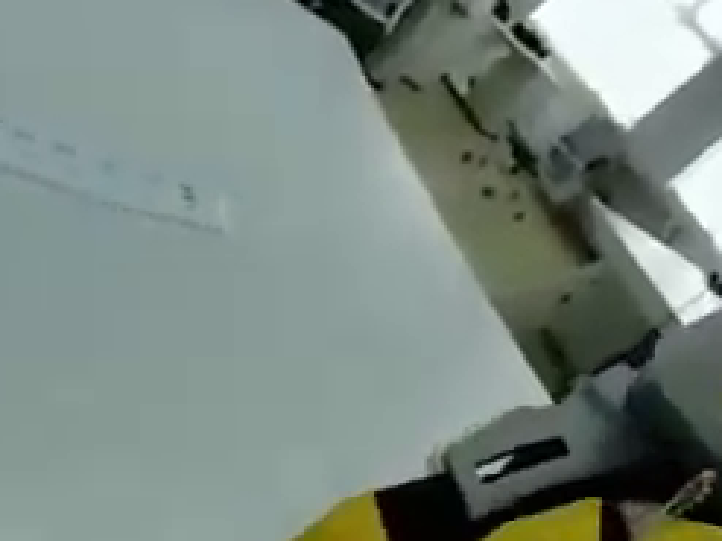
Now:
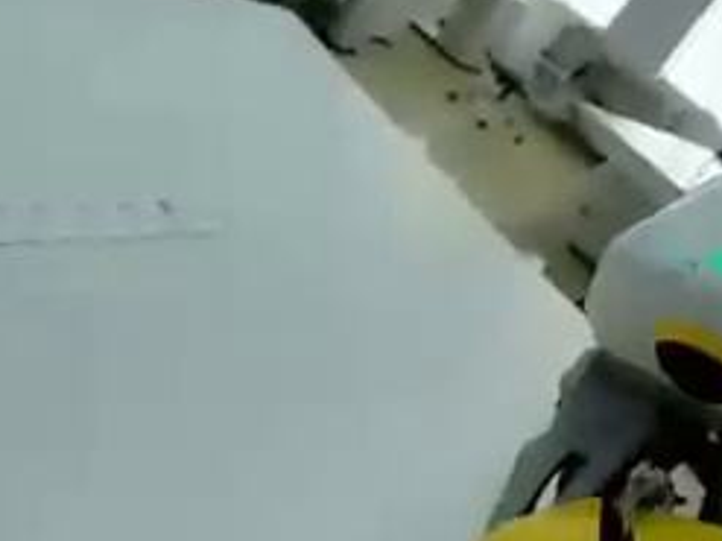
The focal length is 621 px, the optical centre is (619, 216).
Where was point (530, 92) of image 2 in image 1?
[541, 172]
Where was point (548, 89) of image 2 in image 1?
[560, 174]
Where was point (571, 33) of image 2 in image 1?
[595, 125]
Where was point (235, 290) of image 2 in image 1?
[237, 296]
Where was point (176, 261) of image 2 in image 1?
[187, 251]
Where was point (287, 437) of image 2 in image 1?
[258, 453]
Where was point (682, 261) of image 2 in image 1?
moved
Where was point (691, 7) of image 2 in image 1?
[714, 127]
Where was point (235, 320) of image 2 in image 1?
[231, 325]
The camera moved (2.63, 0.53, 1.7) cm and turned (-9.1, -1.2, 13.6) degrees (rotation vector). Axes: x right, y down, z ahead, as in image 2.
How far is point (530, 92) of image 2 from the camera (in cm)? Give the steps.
In image 1: (541, 172)
Lens distortion: small
With the camera's turn undone = (541, 172) rotated by (9.1, 1.2, -13.6) degrees = (532, 91)
Disparity in x = 532 - 530 = 2 px, too small to triangulate
Estimated depth ≈ 468.8 cm
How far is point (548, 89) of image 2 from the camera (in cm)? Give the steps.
In image 1: (560, 174)
Lens distortion: small
With the camera's turn undone = (560, 174) rotated by (9.1, 1.2, -13.6) degrees = (552, 88)
Disparity in x = 552 - 548 = 4 px, too small to triangulate
Estimated depth ≈ 469.5 cm
